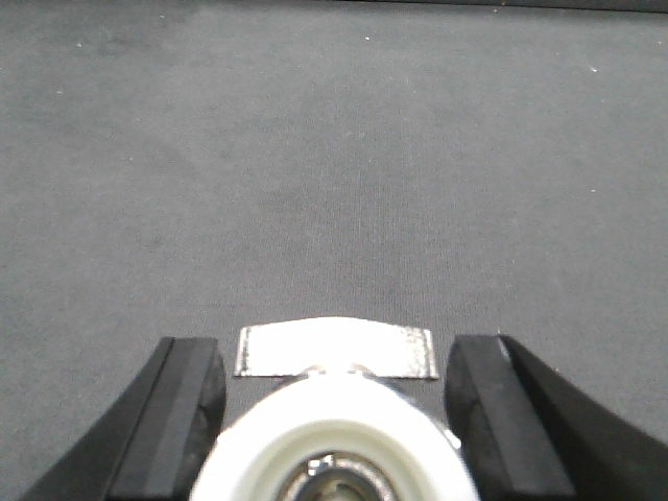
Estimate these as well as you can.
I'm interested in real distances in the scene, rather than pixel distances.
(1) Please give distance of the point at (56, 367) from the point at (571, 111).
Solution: roughly 61.0 centimetres
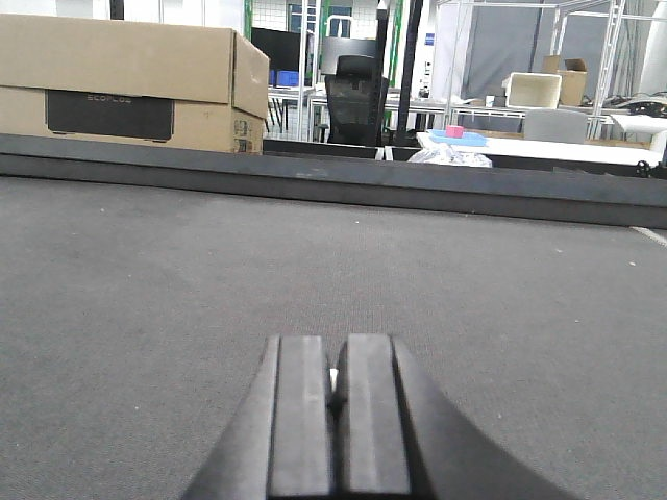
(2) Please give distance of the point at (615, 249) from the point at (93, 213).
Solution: roughly 78.3 centimetres
